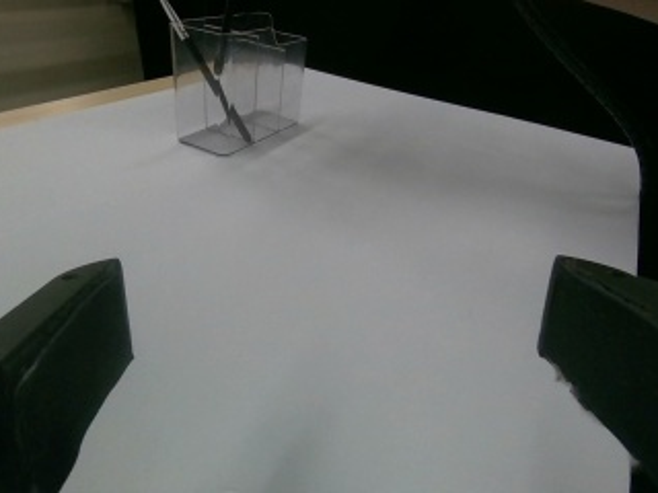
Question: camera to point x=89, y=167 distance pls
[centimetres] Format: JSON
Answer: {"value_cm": 32.7}

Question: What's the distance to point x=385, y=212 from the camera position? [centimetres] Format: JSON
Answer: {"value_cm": 33.1}

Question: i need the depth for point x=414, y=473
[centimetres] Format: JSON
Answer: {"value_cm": 16.9}

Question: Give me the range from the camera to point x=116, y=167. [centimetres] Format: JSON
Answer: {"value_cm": 33.3}

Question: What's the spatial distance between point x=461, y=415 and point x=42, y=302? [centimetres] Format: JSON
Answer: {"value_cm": 17.5}

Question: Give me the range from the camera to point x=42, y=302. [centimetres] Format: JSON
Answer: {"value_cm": 6.7}

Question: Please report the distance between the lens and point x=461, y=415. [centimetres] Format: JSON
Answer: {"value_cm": 19.5}

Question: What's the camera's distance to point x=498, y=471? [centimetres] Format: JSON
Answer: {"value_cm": 17.6}

